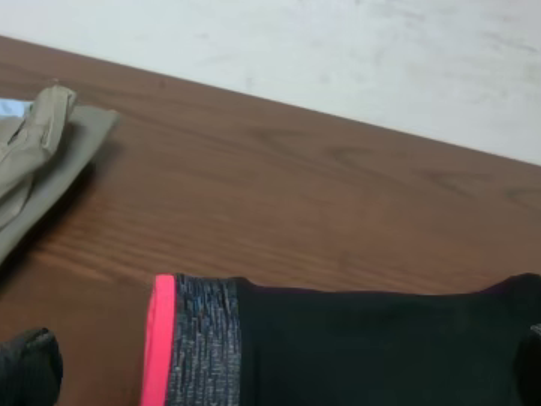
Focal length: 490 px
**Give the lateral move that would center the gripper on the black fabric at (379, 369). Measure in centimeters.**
right by 5

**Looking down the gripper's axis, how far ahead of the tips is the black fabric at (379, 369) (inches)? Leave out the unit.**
6

